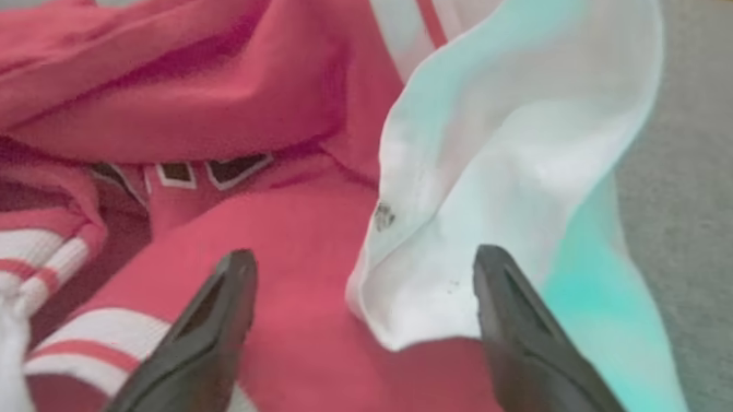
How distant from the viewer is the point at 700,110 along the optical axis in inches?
7.84

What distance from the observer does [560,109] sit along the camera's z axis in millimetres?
110

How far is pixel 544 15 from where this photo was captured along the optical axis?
0.11 m

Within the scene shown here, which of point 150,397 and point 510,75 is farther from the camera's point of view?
point 510,75

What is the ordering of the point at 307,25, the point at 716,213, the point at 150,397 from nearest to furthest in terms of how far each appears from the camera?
the point at 150,397, the point at 307,25, the point at 716,213

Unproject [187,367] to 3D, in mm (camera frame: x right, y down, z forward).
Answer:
(-26, 24, 77)

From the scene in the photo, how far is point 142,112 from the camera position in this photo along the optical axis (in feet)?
0.42

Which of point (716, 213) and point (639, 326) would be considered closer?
point (639, 326)

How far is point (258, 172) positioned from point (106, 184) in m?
0.04

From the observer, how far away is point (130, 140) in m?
0.13

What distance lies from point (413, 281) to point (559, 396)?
48 millimetres

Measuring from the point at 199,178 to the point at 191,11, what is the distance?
0.04m

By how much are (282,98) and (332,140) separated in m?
0.02

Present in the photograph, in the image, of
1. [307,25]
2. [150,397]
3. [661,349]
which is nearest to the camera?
[150,397]

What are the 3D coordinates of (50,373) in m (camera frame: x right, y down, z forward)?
(-0.056, 0.029, 0.092)

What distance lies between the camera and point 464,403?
0.11 meters

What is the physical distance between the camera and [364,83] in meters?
0.14

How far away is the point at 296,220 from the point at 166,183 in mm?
35

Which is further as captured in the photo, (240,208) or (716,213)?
(716,213)

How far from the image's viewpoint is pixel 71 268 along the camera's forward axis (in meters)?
0.11

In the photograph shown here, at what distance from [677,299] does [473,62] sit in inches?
3.36

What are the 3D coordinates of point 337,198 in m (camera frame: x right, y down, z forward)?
(-0.008, -0.002, 0.147)

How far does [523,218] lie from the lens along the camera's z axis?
11.0cm
